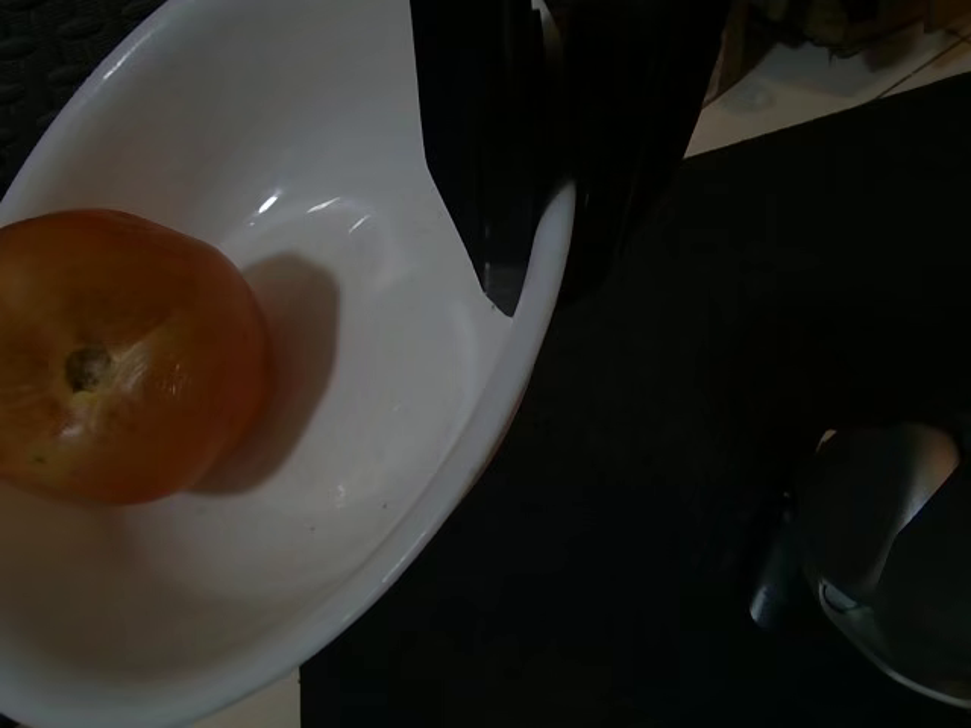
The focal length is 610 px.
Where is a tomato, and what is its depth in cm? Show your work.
Pixel: (137, 370)
Endpoints: (135, 217), (135, 502)
Size in the image = 502 - 217 = 285 px
Real size ≈ 6.0 cm
Depth = focal length · real size / size in the image = 610 · 6.0 / 285 = 12.8 cm
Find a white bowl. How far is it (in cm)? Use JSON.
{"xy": [254, 125], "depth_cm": 16.2}
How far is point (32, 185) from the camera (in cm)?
17.1
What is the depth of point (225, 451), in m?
0.14
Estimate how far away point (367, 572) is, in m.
0.08
